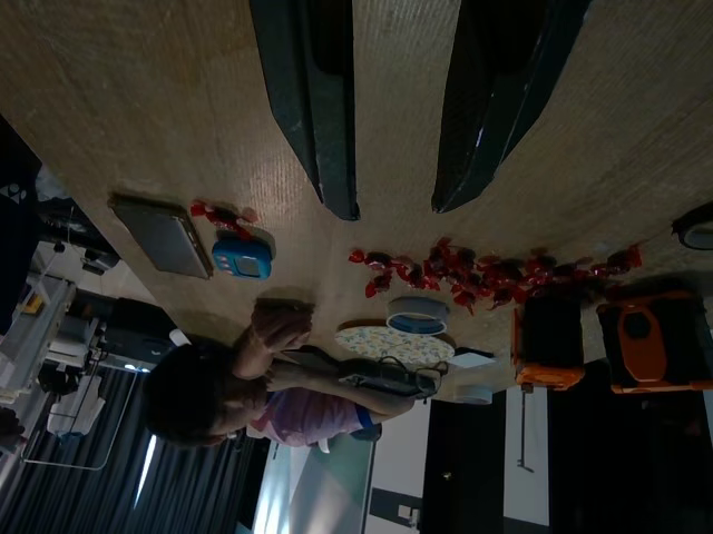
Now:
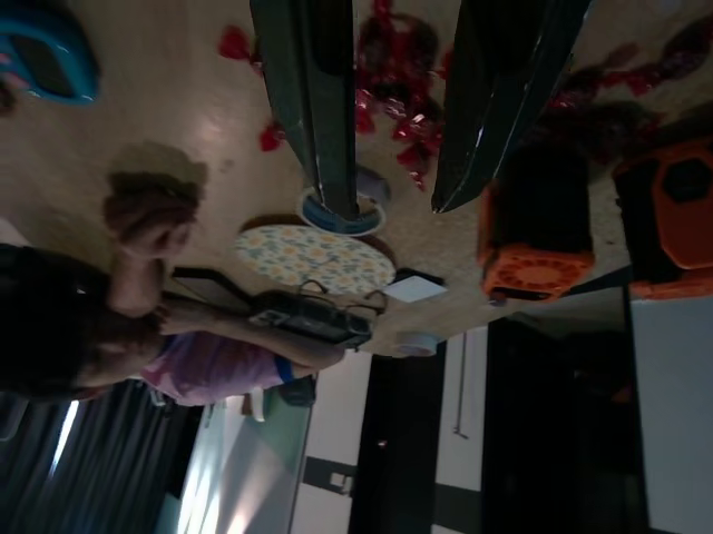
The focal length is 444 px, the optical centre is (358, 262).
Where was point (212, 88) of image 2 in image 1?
[338, 268]
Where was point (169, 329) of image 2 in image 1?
[273, 387]
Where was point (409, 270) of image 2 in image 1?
[465, 348]
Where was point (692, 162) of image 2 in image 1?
[639, 314]
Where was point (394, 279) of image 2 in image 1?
[454, 354]
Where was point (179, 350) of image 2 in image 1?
[278, 402]
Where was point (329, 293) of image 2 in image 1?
[403, 362]
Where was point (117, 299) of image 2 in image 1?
[242, 370]
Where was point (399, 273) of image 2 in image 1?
[457, 350]
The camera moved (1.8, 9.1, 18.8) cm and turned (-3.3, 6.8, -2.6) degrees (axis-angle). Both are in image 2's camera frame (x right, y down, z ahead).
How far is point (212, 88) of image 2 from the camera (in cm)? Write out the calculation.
Match in image 1: (338, 268)
Lens distortion: small
Corrected for the turn = (338, 268) rotated by (3.3, -6.8, 2.6) degrees = (285, 240)
Shift in y = 240 - 88 = 152 px
Pixels from centre = 240 - 262 = -22 px
Depth = (focal length * move down - pixels from centre * move ahead) / shift = (444 * 9.1 - (-22) * 18.8) / 152 = (4040.4 - (-413.6)) / 152 = 4454 / 152 = 29.3 cm
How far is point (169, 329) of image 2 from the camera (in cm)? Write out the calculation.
Match in image 1: (273, 387)
Lens distortion: small
Corrected for the turn = (273, 387) rotated by (3.3, -6.8, 2.6) degrees = (213, 358)
Shift in x = 213 - 169 = 44 px
Pixels from centre = 213 - 358 = -145 px
Depth = (focal length * move right - pixels from centre * move ahead) / shift = (444 * 1.8 - (-145) * 18.8) / 44 = (799.2 - (-2726)) / 44 = 3525.2 / 44 = 80.1 cm
